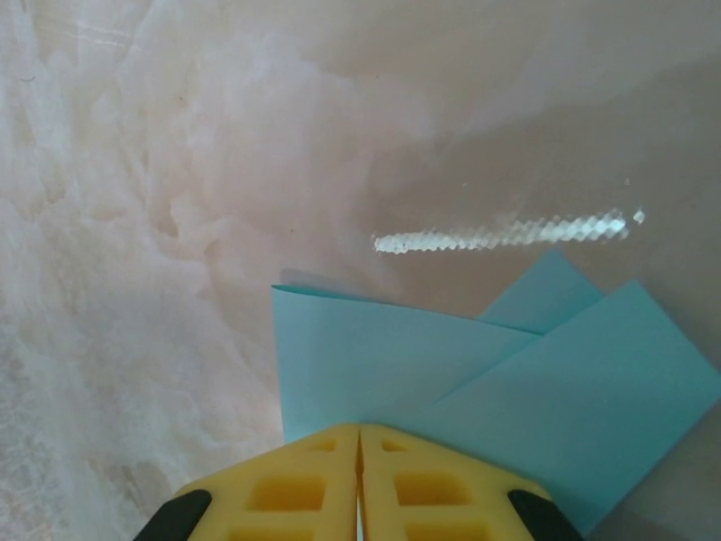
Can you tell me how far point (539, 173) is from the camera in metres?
0.064

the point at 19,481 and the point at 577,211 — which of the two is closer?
the point at 577,211

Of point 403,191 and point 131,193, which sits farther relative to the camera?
point 131,193

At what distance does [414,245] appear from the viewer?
0.079 metres

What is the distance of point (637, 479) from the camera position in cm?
6.3

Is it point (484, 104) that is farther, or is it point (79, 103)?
point (79, 103)

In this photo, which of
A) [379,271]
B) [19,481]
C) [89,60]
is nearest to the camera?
[379,271]

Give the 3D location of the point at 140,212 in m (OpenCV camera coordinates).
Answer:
(-0.065, -0.019, 0.130)

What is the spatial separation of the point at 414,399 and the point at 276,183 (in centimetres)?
5.3

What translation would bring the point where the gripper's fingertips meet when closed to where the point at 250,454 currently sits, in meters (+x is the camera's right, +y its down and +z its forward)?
(-0.031, 0.015, 0.029)

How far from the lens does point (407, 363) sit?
8.4 cm

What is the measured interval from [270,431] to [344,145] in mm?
75

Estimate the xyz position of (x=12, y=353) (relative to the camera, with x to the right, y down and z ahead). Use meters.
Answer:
(-0.190, 0.043, 0.240)

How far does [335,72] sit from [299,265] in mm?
39

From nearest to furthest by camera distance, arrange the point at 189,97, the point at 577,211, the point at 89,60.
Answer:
the point at 577,211
the point at 189,97
the point at 89,60

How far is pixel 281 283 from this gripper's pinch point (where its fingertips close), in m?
0.039

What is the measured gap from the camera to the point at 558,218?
6.4cm

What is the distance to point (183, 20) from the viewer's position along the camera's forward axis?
0.103 metres

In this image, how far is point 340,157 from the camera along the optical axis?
84 millimetres

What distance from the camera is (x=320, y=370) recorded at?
99 mm

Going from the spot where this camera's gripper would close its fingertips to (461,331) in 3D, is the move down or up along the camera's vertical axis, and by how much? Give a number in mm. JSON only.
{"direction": "up", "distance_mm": 26}

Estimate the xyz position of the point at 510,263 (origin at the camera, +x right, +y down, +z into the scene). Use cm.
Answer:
(2.3, -0.2, 6.9)

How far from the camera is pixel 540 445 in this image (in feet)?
0.231

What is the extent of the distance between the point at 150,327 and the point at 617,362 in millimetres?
130

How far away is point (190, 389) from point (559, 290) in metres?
0.111

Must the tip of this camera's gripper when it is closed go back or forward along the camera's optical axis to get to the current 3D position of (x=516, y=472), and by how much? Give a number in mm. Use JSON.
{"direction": "back", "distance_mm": 20}

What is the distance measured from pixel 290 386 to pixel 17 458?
0.283 meters
